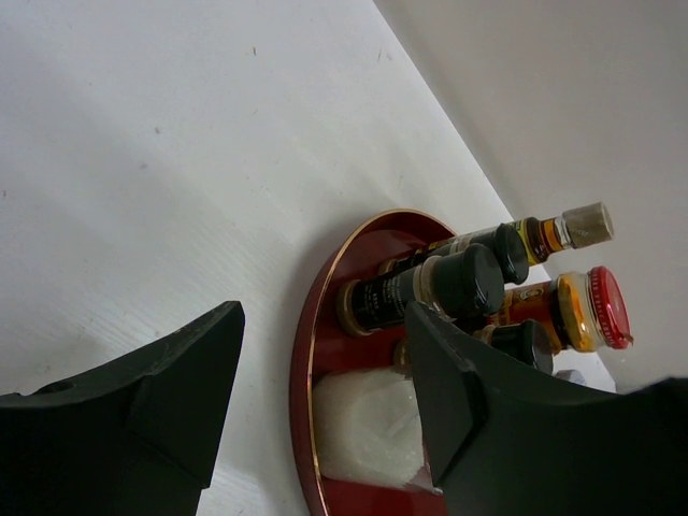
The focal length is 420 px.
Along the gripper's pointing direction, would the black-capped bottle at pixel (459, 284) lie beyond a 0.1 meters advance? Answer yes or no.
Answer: no
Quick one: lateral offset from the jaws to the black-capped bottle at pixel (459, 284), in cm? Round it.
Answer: 7 centimeters right, more or less.
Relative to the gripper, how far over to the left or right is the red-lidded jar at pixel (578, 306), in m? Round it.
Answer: Around 0.19 meters right.
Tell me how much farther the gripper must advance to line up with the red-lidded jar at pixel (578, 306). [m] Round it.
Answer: The red-lidded jar at pixel (578, 306) is 0.09 meters ahead.
